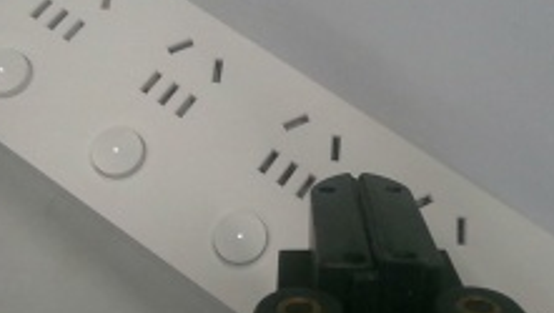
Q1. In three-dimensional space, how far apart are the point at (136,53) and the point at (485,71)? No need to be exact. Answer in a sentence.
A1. My estimate is 12 cm.

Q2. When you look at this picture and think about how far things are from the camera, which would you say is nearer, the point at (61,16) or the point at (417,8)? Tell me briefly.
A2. Looks like the point at (61,16).

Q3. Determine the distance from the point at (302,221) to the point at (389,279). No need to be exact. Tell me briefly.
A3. About 7 cm, straight-line.

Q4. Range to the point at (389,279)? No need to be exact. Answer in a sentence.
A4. The depth is 7 cm.

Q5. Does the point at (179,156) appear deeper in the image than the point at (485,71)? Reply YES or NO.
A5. NO.

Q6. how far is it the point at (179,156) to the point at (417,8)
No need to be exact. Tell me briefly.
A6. Just about 11 cm.

